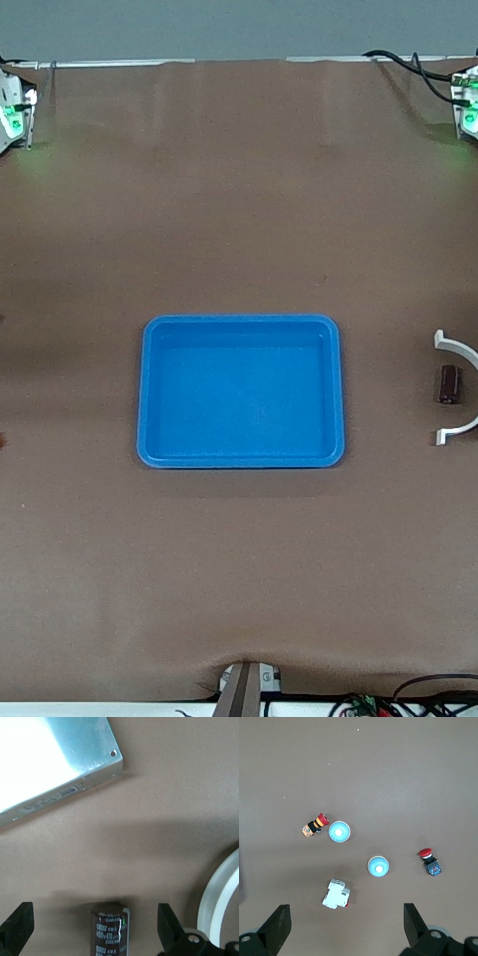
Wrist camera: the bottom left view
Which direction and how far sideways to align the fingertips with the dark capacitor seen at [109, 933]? The side-to-side move that centers the gripper on the dark capacitor seen at [109, 933] is 11 mm right.
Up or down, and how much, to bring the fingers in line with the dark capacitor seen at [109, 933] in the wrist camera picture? From the hand camera's perspective, the dark capacitor seen at [109, 933] is offset from the gripper centerline by 6 mm down.
